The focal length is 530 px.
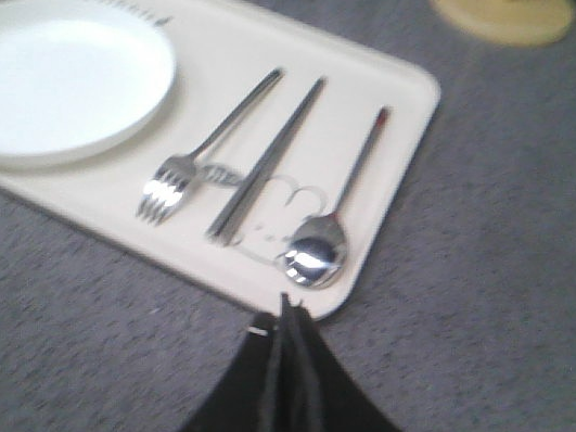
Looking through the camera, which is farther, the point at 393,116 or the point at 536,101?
the point at 536,101

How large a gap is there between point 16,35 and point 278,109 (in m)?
0.217

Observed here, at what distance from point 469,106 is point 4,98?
1.161 ft

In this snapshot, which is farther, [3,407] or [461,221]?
[461,221]

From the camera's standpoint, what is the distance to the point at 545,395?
0.964 ft

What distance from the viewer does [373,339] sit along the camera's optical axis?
30.0 centimetres

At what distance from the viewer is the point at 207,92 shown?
40.9 cm

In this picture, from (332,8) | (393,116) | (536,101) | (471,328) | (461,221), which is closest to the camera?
(471,328)

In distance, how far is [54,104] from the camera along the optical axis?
37.5 cm

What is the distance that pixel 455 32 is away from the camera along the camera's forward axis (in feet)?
1.666

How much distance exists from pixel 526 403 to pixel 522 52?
0.337m

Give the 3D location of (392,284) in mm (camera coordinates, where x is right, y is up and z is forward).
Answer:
(62, -41, 324)

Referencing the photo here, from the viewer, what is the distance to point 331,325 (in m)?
0.302

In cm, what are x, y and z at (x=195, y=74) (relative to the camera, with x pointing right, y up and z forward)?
(-7.3, 11.2, 42.0)

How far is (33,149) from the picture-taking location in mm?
345

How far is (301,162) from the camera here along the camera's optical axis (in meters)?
0.377

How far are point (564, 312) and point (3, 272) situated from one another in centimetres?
32.7

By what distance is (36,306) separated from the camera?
0.288 m

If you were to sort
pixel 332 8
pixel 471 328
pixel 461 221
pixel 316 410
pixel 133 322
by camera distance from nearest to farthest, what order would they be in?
pixel 316 410
pixel 133 322
pixel 471 328
pixel 461 221
pixel 332 8

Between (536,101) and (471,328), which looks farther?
(536,101)

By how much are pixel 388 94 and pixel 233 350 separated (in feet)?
0.825

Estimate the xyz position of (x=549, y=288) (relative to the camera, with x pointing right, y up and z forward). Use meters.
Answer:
(0.161, -0.044, 0.338)

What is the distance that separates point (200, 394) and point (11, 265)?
13.2cm
